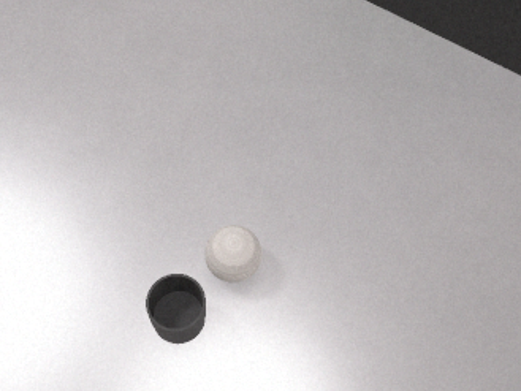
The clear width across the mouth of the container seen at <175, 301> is 0.038 meters.
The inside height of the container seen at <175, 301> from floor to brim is 0.032 meters.
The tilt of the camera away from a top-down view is 26 deg.
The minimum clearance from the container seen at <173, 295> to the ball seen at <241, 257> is 0.017 meters.
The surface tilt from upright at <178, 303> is 90 deg.
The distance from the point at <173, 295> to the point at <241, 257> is 0.062 meters.
